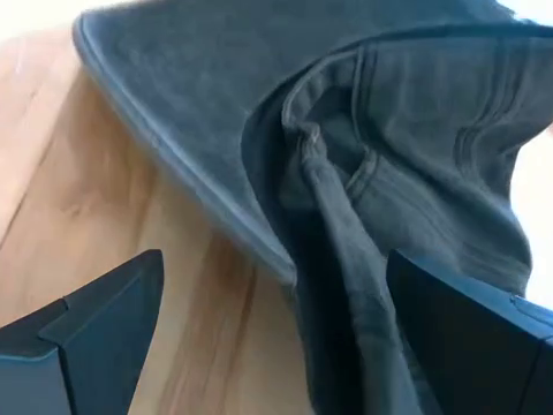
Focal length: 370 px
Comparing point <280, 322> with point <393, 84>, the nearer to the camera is point <280, 322>.
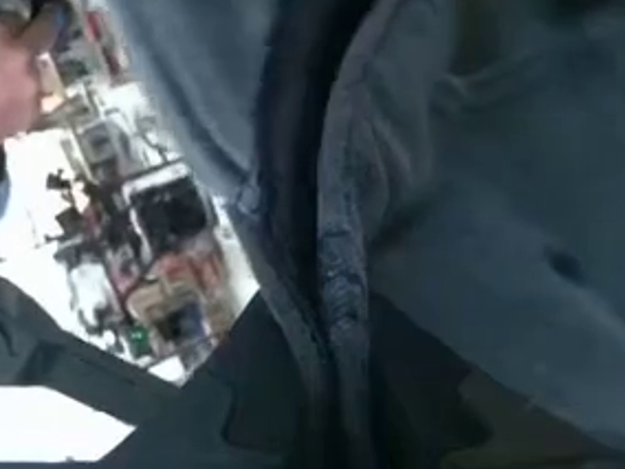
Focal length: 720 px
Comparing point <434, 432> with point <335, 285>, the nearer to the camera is point <434, 432>.
